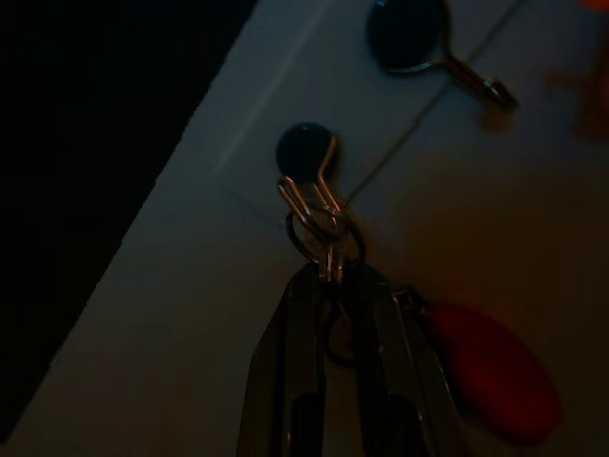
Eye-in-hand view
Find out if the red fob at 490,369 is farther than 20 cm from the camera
No

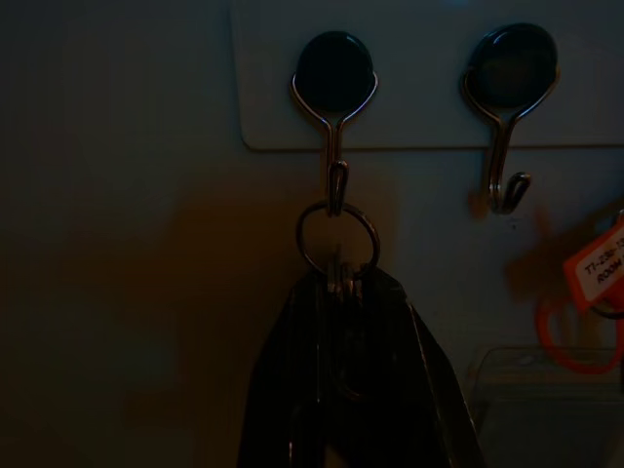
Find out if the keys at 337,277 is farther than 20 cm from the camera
No

